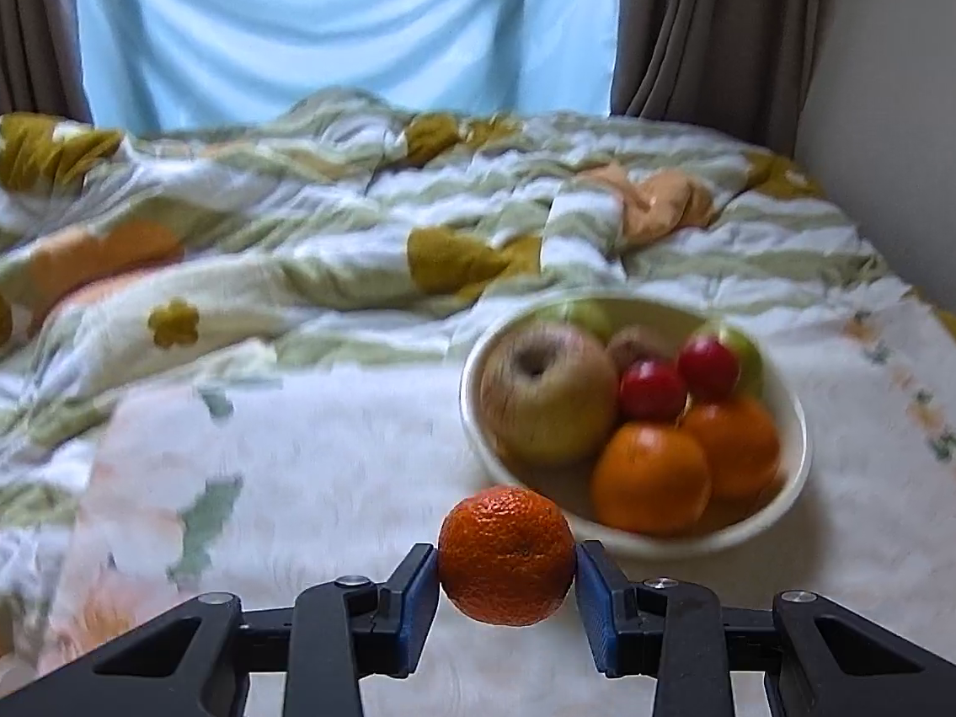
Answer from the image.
From where the picture was taken, the large apple is about 28.6 cm away.
In this photo, of the white fruit bowl and the small mandarin, the one closer to the camera is the small mandarin.
The small mandarin measures 2.9 cm across.
